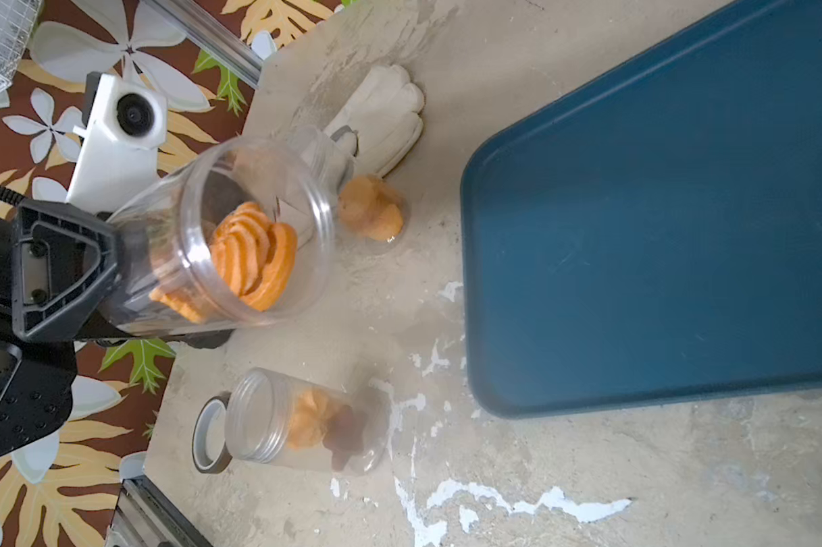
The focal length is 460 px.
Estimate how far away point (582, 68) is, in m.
0.35
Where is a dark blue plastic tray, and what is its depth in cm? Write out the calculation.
Pixel: (738, 223)
Edges: (725, 7), (763, 391)
Apparent size = √((763 − 725)² + (391 − 7)²) = 386 px
Actual size ≈ 21.9 cm
Depth = focal length × actual size / apparent size = 460 × 21.9 / 386 = 26.1 cm
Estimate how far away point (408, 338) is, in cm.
40.6
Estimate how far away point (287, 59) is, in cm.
74.3
